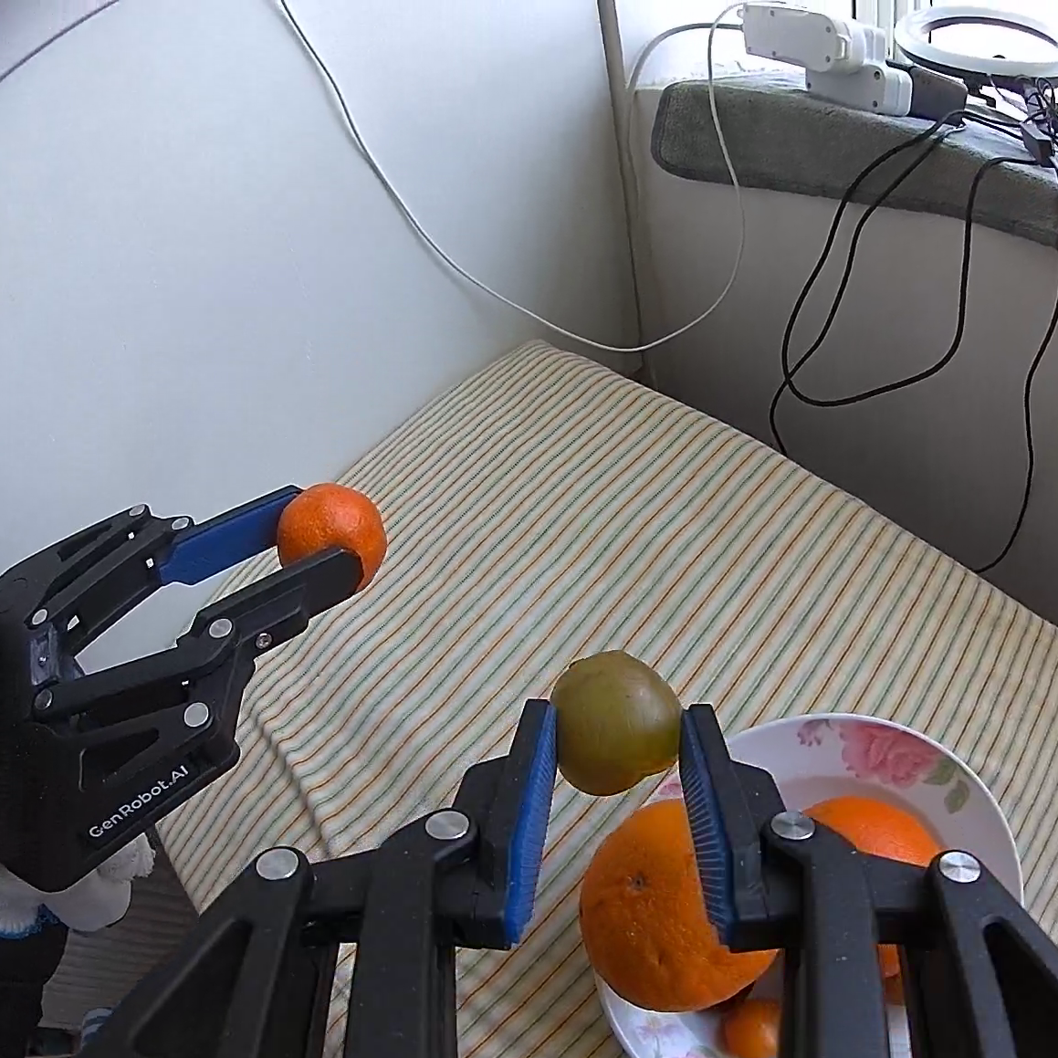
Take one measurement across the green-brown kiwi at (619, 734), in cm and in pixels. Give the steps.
Real size ≈ 3.2 cm
Edge pixels: (609, 651), (626, 790)
Apparent size = √((626 - 609)² + (790 - 651)²) = 140 px
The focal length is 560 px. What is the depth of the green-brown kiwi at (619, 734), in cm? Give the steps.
Distance = focal length × real size / apparent size = 560 × 3.2 / 140 = 12.8 cm
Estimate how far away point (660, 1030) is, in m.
0.160
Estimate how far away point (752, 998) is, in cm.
17.0
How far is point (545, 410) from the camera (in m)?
0.385
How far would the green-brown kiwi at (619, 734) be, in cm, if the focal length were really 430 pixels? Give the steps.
Distance = focal length × real size / apparent size = 430 × 3.2 / 140 = 9.8 cm
